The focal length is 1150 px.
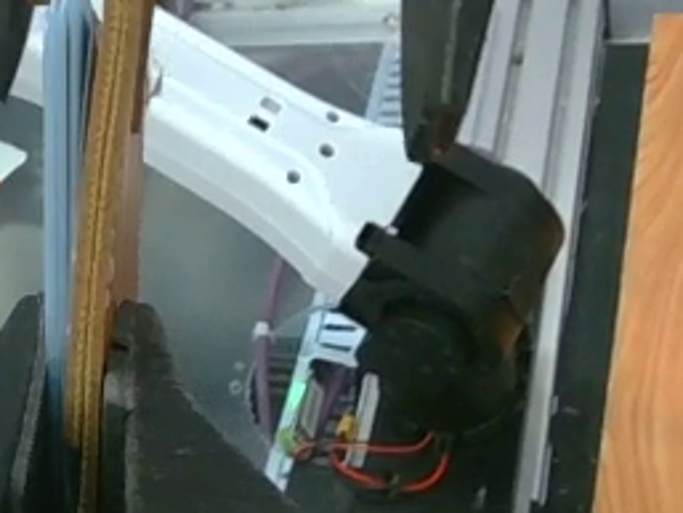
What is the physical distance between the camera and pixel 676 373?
0.571m

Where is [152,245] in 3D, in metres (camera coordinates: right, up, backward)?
(-0.115, 0.007, -0.683)

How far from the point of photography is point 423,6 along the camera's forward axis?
0.529ft

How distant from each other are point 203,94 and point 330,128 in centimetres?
5.4

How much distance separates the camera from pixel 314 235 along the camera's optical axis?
0.464 meters

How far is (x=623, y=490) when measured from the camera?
541 millimetres

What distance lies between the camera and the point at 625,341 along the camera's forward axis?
1.924ft

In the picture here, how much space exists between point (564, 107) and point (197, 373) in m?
0.263

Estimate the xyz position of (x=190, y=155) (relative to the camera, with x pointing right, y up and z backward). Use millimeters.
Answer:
(-64, 42, -473)

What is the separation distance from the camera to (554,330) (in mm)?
601

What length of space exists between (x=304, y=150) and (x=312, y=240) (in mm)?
37

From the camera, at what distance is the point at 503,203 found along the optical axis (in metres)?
0.475

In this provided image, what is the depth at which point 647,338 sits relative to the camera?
585 mm

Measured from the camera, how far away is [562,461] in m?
0.568

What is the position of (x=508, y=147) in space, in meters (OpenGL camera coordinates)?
(0.093, 0.064, -0.681)
